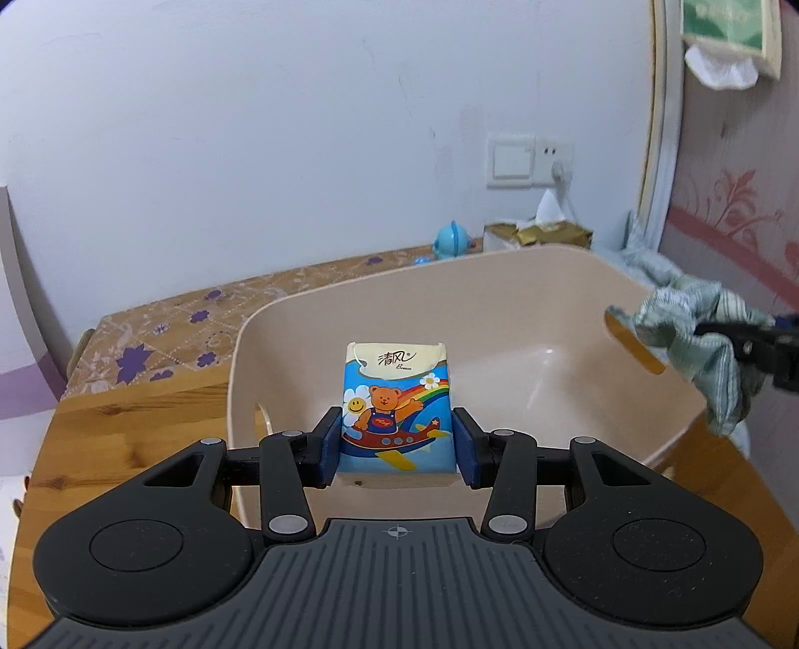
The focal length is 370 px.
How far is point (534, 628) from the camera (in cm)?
3.6
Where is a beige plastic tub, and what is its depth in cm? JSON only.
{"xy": [537, 363], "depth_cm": 35.3}
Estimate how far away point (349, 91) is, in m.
0.423
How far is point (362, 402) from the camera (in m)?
0.141
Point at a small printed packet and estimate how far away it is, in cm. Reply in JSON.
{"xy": [398, 418], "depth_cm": 13.7}
